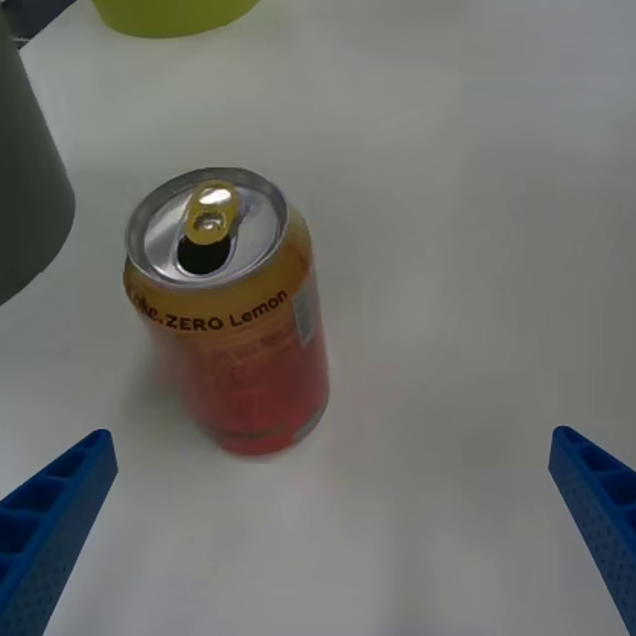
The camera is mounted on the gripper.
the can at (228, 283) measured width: 59 mm
